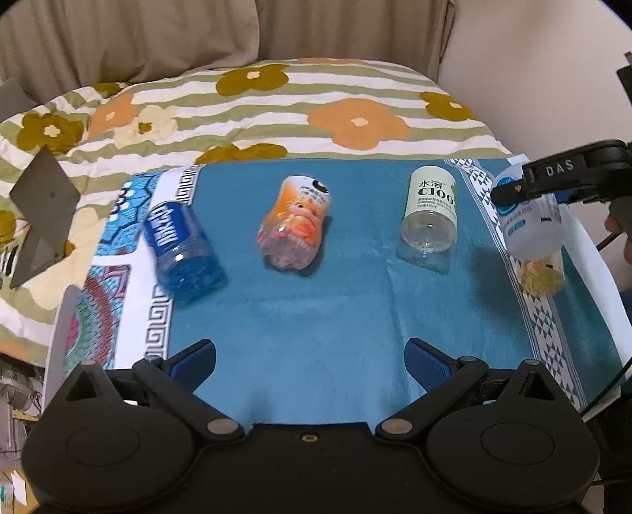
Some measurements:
How far back from the lens is pixel column 463, row 90? Report lengths in meters. Answer: 1.019 metres.
Depth comparison between pixel column 364, row 409 and the flowered striped blanket at pixel column 277, row 107: which is farther? Answer: The flowered striped blanket at pixel column 277, row 107.
Which is the more distant of the blue cloth at pixel column 316, row 308 and pixel column 471, row 61? Answer: Pixel column 471, row 61.
